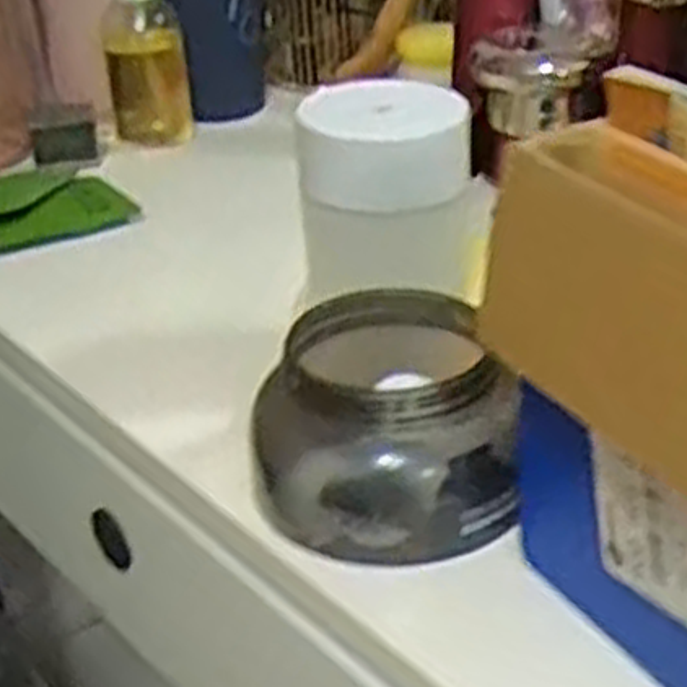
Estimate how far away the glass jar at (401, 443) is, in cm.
46.6
